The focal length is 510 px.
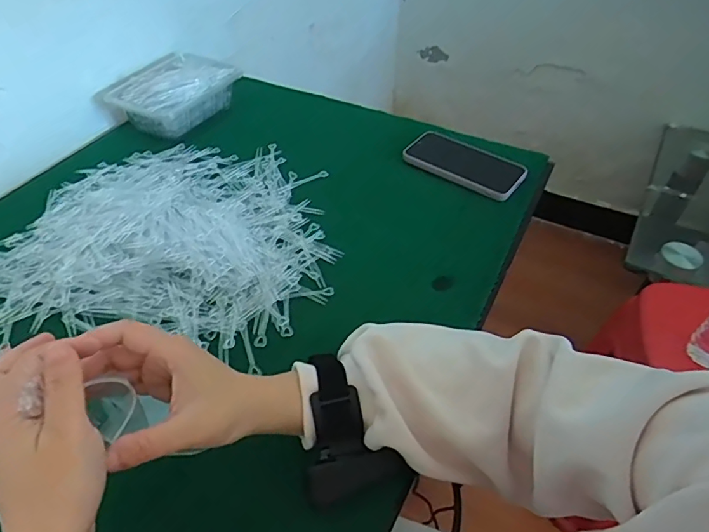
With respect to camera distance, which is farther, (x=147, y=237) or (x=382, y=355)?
(x=147, y=237)

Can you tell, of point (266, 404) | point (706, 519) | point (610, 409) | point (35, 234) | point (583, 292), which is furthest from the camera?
point (583, 292)

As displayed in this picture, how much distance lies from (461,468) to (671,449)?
0.16 metres

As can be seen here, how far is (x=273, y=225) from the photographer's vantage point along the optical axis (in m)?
0.59

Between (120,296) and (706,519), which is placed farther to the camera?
(120,296)

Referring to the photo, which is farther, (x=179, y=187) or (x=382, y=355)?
(x=179, y=187)

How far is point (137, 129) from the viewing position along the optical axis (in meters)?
0.75

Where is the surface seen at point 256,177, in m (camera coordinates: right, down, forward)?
(-0.131, -0.117, 0.673)

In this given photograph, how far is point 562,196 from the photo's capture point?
162.5cm

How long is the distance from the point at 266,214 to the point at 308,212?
0.165 ft

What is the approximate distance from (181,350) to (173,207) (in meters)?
0.29

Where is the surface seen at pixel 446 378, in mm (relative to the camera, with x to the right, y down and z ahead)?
(72, 87, 394)

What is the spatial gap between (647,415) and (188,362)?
0.29 metres

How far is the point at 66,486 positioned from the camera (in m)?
0.26

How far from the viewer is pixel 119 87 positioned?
0.73m

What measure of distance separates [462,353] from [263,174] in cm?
39.5

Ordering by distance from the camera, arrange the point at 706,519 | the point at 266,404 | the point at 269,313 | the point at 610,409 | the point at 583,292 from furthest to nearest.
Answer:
1. the point at 583,292
2. the point at 269,313
3. the point at 266,404
4. the point at 610,409
5. the point at 706,519

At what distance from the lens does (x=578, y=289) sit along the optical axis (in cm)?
164.0

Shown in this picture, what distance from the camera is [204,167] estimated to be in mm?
682

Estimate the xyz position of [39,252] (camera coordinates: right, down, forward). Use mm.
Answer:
(-350, -15, 562)

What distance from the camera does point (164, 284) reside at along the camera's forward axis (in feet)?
1.73

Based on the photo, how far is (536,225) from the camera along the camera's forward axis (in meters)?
1.67

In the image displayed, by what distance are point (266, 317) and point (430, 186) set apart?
0.28 meters
